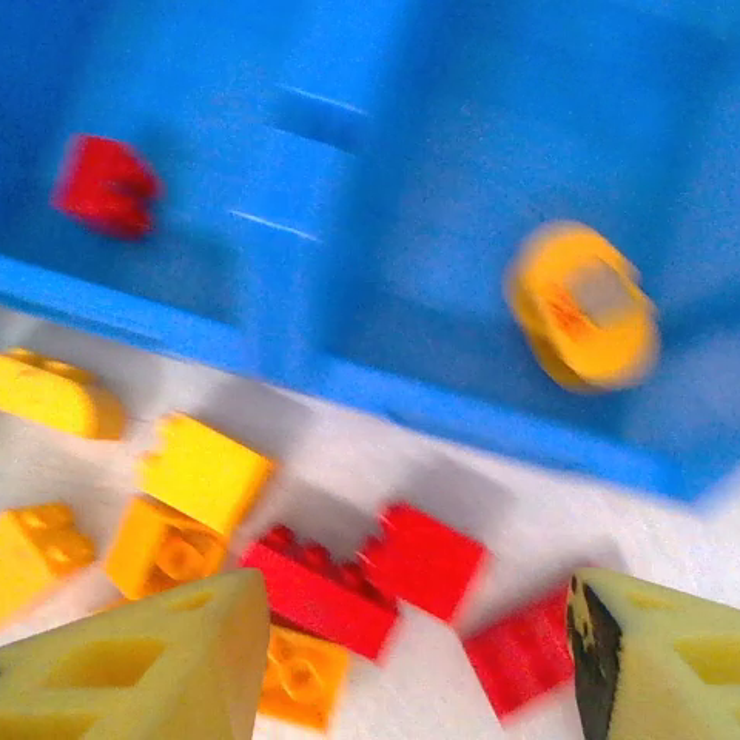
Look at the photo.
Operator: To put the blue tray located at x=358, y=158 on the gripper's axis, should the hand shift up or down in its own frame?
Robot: up
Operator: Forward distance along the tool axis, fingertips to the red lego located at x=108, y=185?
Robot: 17.7 cm
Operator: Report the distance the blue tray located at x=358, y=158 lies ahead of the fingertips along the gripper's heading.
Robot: 10.4 cm
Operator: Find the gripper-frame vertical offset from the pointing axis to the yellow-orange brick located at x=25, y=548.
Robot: down by 8.1 cm
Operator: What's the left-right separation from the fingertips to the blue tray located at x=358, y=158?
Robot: left by 1.5 cm
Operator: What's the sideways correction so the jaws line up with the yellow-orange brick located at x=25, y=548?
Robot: left by 14.1 cm
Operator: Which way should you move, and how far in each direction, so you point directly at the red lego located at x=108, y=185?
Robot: left by 12.0 cm / up by 3.4 cm
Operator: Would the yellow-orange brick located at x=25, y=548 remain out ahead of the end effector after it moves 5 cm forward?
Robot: yes
